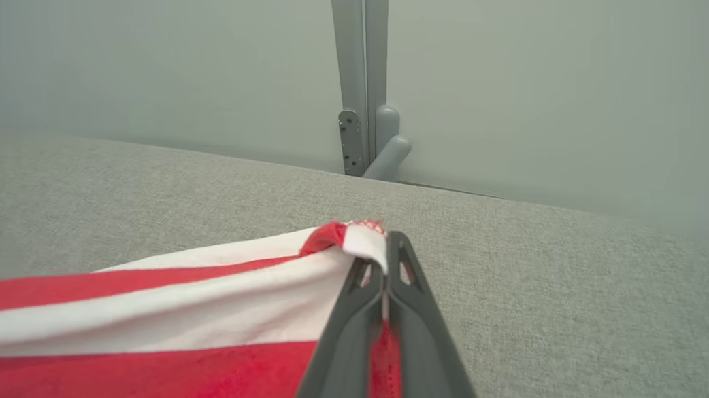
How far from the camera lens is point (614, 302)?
0.651 feet

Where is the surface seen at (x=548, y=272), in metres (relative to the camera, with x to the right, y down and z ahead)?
(0.129, 0.049, 0.215)

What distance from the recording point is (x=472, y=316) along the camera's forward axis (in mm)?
191

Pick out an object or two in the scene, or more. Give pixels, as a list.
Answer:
- grey post (358, 75)

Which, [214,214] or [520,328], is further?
[214,214]

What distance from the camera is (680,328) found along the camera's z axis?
186 mm

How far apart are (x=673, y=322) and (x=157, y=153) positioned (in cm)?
40.7

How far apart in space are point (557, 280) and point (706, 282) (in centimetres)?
11.2

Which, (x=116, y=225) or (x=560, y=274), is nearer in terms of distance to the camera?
(x=560, y=274)

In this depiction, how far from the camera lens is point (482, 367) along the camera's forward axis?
17.0cm

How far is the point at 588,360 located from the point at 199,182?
29.3 cm

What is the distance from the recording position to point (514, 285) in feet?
0.677

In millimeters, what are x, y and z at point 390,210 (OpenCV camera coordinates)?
(28, 9, 255)

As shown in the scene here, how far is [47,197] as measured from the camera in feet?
0.860

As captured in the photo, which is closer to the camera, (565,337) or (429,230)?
(565,337)

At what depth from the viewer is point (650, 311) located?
194mm

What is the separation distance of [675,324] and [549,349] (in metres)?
0.089

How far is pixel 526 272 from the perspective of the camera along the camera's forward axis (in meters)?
0.214
